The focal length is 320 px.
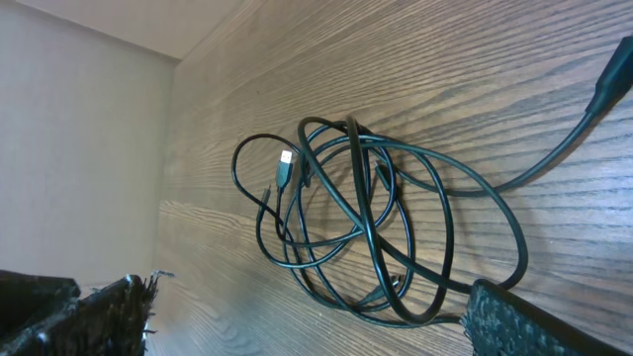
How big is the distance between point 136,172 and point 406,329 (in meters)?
0.823

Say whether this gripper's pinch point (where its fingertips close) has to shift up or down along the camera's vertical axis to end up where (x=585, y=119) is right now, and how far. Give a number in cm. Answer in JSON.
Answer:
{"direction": "up", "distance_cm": 6.4}

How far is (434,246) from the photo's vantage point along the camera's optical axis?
233 mm

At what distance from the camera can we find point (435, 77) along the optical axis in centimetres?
24.7

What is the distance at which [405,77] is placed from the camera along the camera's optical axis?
27.0 centimetres

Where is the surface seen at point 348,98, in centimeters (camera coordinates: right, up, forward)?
(3.5, 7.8, 32.1)

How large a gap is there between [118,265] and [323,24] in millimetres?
796

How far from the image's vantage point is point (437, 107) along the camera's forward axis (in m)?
0.242

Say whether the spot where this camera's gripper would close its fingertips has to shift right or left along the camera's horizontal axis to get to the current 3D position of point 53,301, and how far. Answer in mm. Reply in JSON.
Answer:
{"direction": "left", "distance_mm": 194}

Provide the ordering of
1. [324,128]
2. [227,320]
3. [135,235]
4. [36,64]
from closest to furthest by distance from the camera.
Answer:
[324,128] < [227,320] < [36,64] < [135,235]

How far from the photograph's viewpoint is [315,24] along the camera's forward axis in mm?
381

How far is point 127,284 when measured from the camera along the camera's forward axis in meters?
0.083

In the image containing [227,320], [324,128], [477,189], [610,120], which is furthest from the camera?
[227,320]

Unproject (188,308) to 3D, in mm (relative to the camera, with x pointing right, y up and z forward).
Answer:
(-241, -254, 615)

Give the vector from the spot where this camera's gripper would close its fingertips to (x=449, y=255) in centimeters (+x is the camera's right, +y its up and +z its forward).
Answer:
(9.2, -1.9, 12.1)

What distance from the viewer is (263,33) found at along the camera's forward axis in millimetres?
487

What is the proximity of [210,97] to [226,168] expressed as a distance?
18.9cm

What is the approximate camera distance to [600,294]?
0.160 metres

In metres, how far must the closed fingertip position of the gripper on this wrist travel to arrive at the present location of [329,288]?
0.204

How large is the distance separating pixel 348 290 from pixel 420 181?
0.401 ft

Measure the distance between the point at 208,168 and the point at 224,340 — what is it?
0.299 m

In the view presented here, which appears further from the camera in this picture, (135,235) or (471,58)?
(135,235)

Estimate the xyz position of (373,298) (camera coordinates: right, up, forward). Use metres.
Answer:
(0.049, -0.100, 0.264)

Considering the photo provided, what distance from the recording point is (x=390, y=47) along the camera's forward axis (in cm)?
28.6

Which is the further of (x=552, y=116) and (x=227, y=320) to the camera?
(x=227, y=320)

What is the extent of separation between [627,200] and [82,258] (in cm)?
95.5

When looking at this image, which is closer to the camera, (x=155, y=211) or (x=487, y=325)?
(x=487, y=325)
